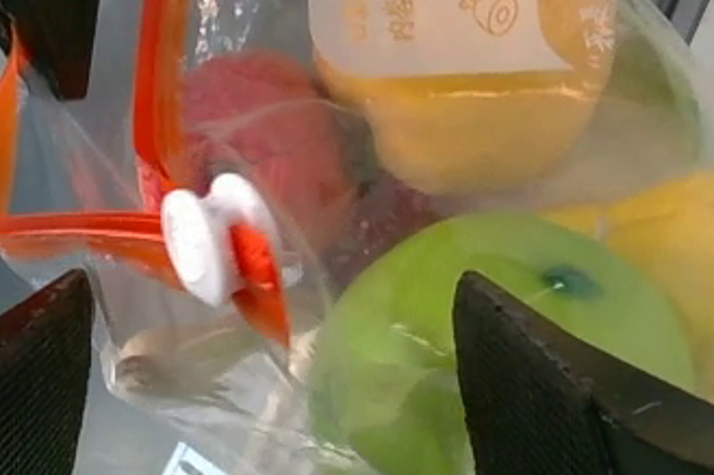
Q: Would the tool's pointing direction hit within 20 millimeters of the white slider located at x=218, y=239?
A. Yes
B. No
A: A
